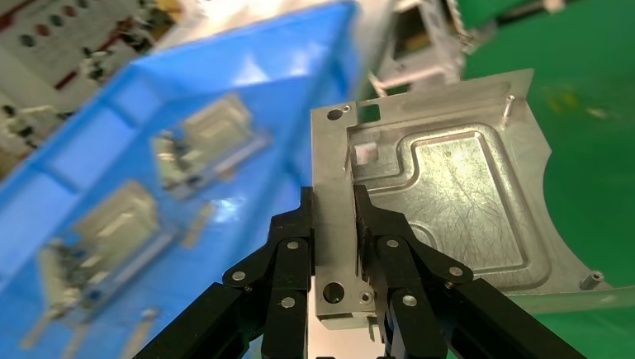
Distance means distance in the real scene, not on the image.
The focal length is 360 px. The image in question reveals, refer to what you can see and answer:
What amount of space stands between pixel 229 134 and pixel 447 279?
311mm

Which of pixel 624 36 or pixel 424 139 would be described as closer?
pixel 424 139

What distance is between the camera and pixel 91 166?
43.3cm

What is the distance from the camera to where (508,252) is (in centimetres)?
15.9

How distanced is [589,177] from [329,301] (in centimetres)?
48.2

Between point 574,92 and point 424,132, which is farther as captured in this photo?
point 574,92

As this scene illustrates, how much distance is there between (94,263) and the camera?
312mm

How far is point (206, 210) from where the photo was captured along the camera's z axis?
0.321 metres

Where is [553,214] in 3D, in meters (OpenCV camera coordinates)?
(0.300, 0.045, 0.460)

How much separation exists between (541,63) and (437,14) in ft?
0.677

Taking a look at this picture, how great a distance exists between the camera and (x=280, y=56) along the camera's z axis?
0.424 metres

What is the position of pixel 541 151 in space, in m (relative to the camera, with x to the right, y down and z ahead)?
(0.109, -0.014, 0.177)

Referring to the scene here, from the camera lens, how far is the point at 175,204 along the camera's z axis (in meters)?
0.341

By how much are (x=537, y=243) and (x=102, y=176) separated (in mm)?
458

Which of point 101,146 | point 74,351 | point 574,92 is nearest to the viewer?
point 74,351

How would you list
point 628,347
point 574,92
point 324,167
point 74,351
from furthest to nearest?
point 574,92
point 628,347
point 74,351
point 324,167

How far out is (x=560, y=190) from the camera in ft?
1.569

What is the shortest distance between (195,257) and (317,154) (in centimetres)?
16.7

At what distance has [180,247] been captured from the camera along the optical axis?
30.2cm

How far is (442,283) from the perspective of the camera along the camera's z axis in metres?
0.104

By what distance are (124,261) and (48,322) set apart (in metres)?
0.080

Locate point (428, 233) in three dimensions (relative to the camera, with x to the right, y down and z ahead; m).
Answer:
(0.053, 0.026, 0.171)
